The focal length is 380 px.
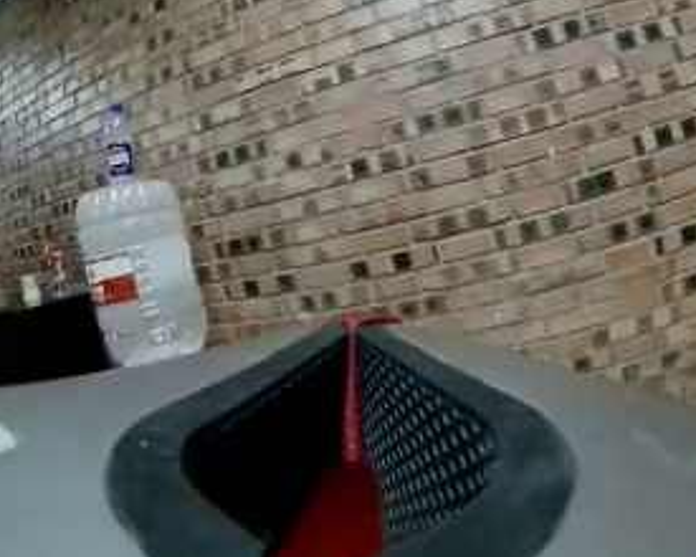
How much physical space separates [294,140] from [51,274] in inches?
44.99

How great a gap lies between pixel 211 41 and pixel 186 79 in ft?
0.453

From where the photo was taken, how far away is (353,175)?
0.912 metres

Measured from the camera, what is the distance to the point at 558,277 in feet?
2.802

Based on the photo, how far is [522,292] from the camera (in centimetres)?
88.6

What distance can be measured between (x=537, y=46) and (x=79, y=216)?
1.146m

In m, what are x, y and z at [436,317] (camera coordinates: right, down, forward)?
(0.214, 0.101, 0.959)

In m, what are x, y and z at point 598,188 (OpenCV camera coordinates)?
(0.576, -0.170, 0.771)

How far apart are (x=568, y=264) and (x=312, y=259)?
2.045 ft

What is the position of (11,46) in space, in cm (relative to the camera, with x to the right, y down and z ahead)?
(-155.1, -88.5, 117.3)

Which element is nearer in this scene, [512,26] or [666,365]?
[512,26]

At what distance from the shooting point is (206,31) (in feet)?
2.969

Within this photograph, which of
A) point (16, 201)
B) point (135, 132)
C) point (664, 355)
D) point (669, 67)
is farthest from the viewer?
point (16, 201)

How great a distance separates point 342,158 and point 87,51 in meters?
1.053

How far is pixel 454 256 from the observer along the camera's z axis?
90.4 centimetres

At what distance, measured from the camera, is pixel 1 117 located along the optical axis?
1.277 metres

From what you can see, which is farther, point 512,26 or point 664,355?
point 664,355

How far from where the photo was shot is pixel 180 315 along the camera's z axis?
2.840ft

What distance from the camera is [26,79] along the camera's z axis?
46.29 inches

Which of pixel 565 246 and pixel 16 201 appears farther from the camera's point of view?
pixel 16 201

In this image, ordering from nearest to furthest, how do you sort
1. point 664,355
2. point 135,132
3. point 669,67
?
point 669,67, point 664,355, point 135,132

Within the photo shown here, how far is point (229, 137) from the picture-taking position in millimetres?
974

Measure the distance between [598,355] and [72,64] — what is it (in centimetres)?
190.1
